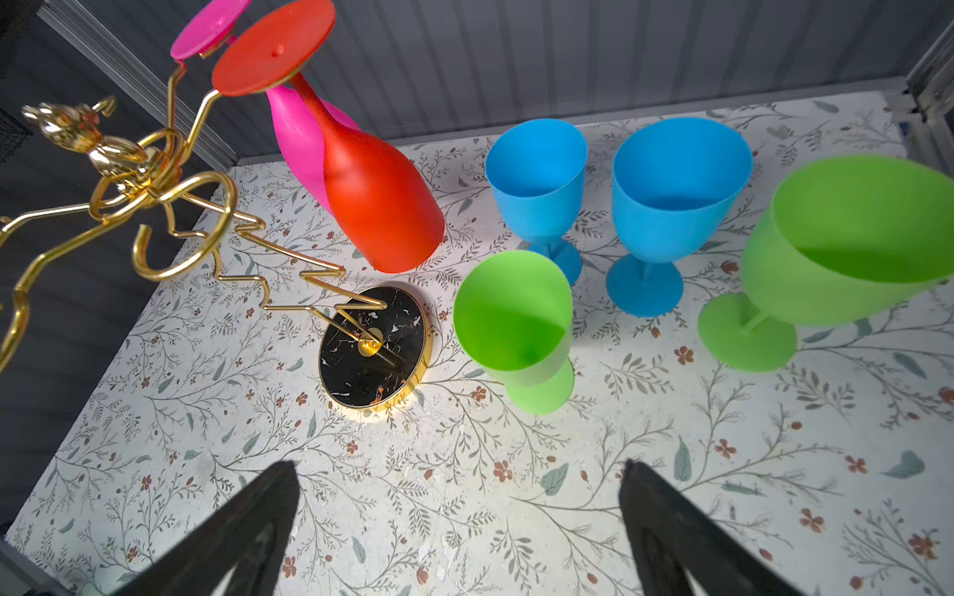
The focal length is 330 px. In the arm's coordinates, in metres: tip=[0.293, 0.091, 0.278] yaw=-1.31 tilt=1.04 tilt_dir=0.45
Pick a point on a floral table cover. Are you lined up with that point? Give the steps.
Floral table cover: at (458, 495)
Going straight down, the gripper lands at: (541, 496)
Error right in the picture ~ -0.081 m
Error up in the picture ~ 0.002 m
Picture right, in the arm's axes = (cos(yaw), sin(yaw)) = (cos(-1.31), sin(-1.31)) = (0.258, -0.966)
Picture up, in the arm's axes = (-sin(yaw), cos(yaw)) = (0.966, 0.258)
Move = error right * picture right + error up * picture up = -0.081 * (0.258, -0.966) + 0.002 * (0.966, 0.258) = (-0.019, 0.079) m
Target = tip + move = (0.293, 0.091) + (-0.019, 0.079) = (0.274, 0.170) m
Distance to move = sqrt((-0.019)**2 + 0.079**2) = 0.081 m
Lined up (within 0.02 m)? 0.081 >= 0.02, so no
